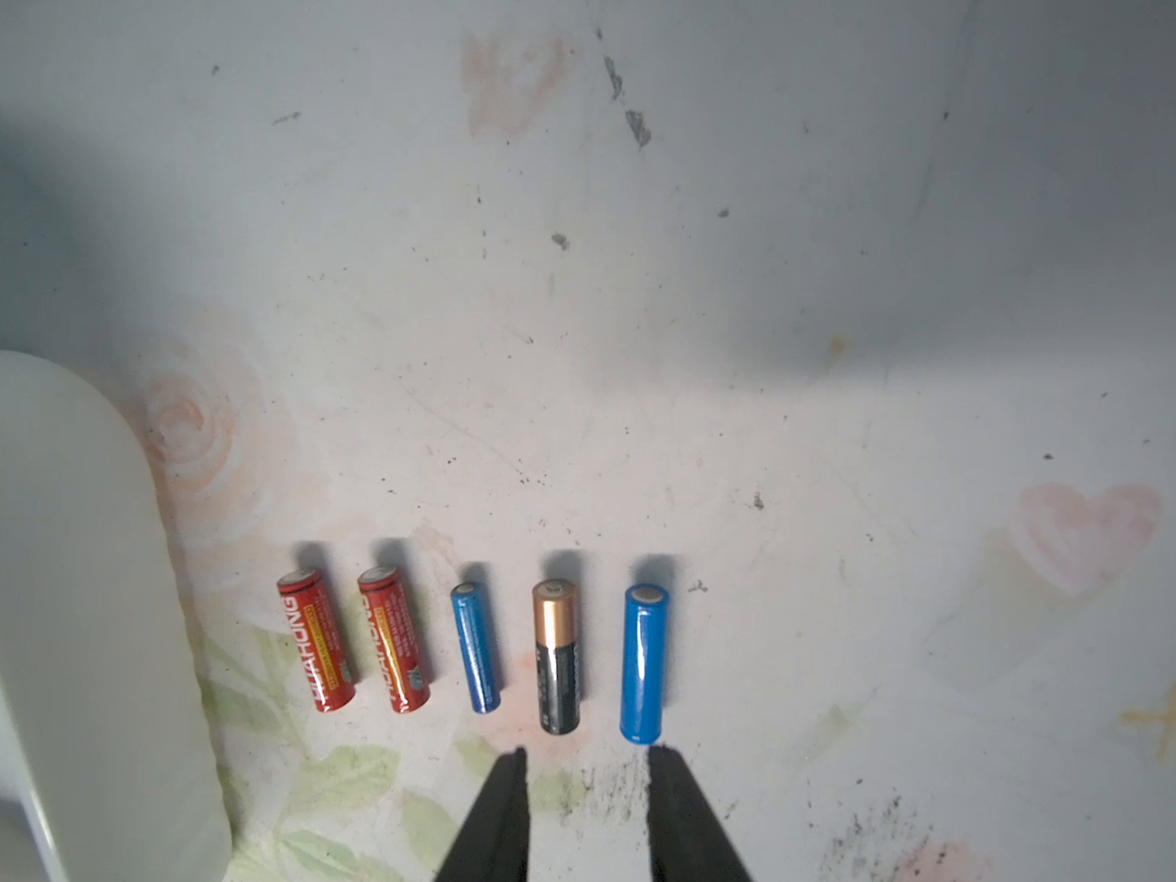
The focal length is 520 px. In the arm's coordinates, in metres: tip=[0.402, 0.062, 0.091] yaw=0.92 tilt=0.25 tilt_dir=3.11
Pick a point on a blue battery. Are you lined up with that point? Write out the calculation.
Blue battery: at (647, 602)
Where the gripper would land: (608, 572)
Offset right in the picture ≈ 0.012 m
Offset up in the picture ≈ -0.003 m
Picture right, in the arm's axes = (cos(yaw), sin(yaw)) = (cos(0.92), sin(0.92)) = (0.606, 0.796)
Picture up, in the arm's axes = (-sin(yaw), cos(yaw)) = (-0.796, 0.606)
Move = offset right * picture right + offset up * picture up = 0.012 * (0.606, 0.796) + (-0.003) * (-0.796, 0.606) = (0.010, 0.008) m
Goal = tip + move = (0.402, 0.062) + (0.010, 0.008) = (0.412, 0.070) m
Length of the move = sqrt(0.010^2 + 0.008^2) = 0.013 m
Lined up (within 0.02 m)? 0.013 < 0.02, so yes
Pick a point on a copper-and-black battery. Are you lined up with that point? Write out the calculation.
Copper-and-black battery: at (555, 596)
Where the gripper would land: (608, 572)
Offset right in the picture ≈ -0.015 m
Offset up in the picture ≈ -0.003 m
Picture right, in the arm's axes = (cos(yaw), sin(yaw)) = (cos(0.92), sin(0.92)) = (0.606, 0.796)
Picture up, in the arm's axes = (-sin(yaw), cos(yaw)) = (-0.796, 0.606)
Move = offset right * picture right + offset up * picture up = -0.015 * (0.606, 0.796) + (-0.003) * (-0.796, 0.606) = (-0.007, -0.014) m
Goal = tip + move = (0.402, 0.062) + (-0.007, -0.014) = (0.395, 0.048) m
Length of the move = sqrt((-0.007)^2 + (-0.014)^2) = 0.016 m
Lined up (within 0.02 m)? 0.016 < 0.02, so yes
